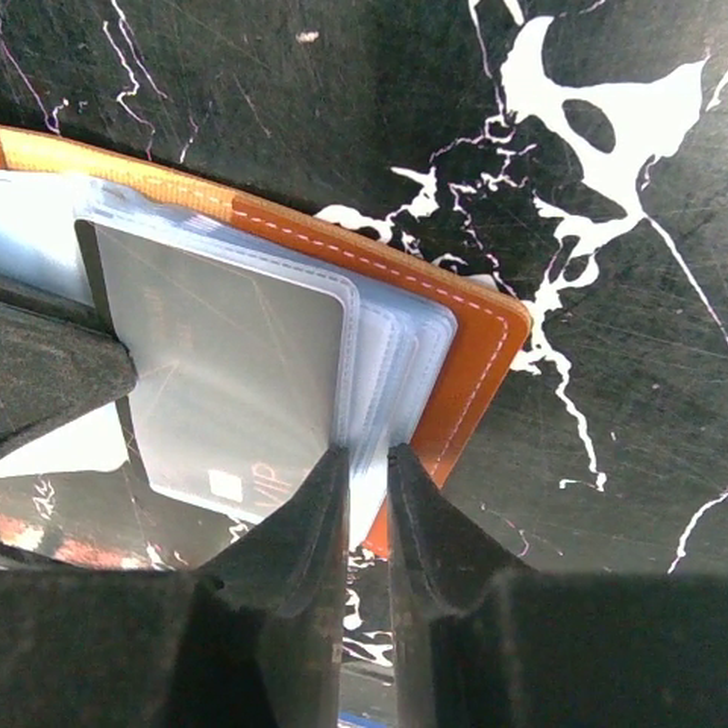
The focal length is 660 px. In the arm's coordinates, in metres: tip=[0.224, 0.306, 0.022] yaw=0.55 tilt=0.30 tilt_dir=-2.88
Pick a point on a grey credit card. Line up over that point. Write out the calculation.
Grey credit card: at (219, 381)
Going straight down, the gripper lands at: (367, 453)
Gap right in the image ≈ -0.035 m
Gap up in the image ≈ 0.013 m
Image right, in the arm's axes = (cos(yaw), sin(yaw)) = (cos(0.55), sin(0.55)) = (0.853, 0.523)
Image up, in the arm's axes = (-sin(yaw), cos(yaw)) = (-0.523, 0.853)
Move = gap right * image right + gap up * image up = -0.035 * (0.853, 0.523) + 0.013 * (-0.523, 0.853) = (-0.037, -0.007) m
Target = tip + move = (0.224, 0.306) + (-0.037, -0.007) = (0.187, 0.299) m
Distance to move = sqrt((-0.037)^2 + (-0.007)^2) = 0.038 m
Already lined up (within 0.02 m)? 0.038 >= 0.02, so no
